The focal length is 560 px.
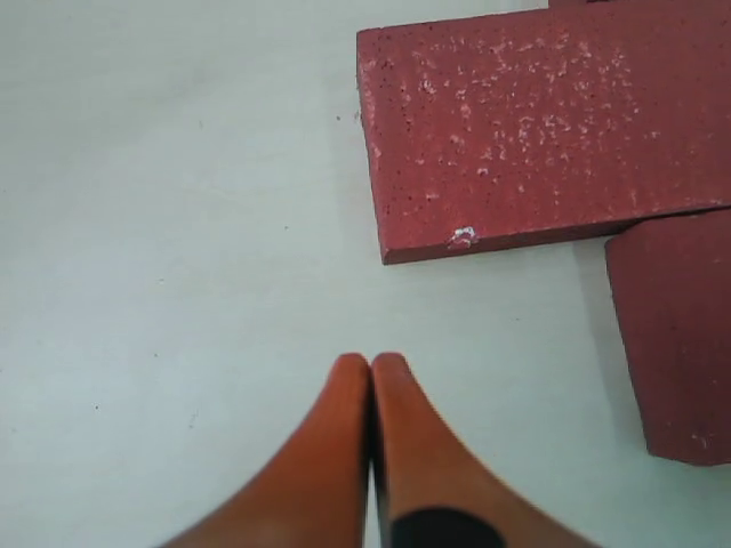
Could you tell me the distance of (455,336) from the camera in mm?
319

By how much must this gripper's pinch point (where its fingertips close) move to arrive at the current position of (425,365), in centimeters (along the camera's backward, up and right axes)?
(-19.5, -3.4, 3.3)

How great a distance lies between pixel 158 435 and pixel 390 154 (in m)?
0.19

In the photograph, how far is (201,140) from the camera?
1.113 ft

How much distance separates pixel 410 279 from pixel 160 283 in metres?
0.14

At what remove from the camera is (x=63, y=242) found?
1.064 feet

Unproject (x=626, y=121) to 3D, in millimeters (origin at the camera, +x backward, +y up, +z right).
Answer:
(-293, 65, 135)

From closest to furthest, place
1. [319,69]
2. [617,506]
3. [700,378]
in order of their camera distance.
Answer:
[700,378]
[617,506]
[319,69]

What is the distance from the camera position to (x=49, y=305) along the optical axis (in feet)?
1.04

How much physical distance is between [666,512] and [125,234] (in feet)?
1.10

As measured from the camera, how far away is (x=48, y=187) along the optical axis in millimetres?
330

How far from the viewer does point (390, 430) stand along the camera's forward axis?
0.09 m

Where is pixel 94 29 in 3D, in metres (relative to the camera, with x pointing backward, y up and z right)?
(-0.352, 0.136, -0.167)

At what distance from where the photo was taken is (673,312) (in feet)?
0.91

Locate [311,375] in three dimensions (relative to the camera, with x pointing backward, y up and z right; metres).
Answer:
(-0.312, -0.071, -0.029)

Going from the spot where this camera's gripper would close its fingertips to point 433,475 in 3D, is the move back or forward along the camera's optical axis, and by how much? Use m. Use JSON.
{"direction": "back", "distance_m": 0.047}

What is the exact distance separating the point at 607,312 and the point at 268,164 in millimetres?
215

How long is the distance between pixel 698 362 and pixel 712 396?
0.02m

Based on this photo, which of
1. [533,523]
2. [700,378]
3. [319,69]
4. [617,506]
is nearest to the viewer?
[533,523]

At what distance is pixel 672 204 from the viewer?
0.28 meters

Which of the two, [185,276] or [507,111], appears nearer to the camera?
[507,111]

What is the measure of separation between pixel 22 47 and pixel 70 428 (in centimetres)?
23.0

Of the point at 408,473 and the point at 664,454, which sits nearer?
the point at 408,473

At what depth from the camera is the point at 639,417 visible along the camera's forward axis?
1.024ft

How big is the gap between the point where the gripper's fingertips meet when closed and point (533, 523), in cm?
6.1

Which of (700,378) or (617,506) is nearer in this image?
(700,378)

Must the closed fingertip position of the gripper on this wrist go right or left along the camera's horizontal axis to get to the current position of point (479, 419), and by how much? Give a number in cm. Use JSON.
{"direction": "right", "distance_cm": 6.1}
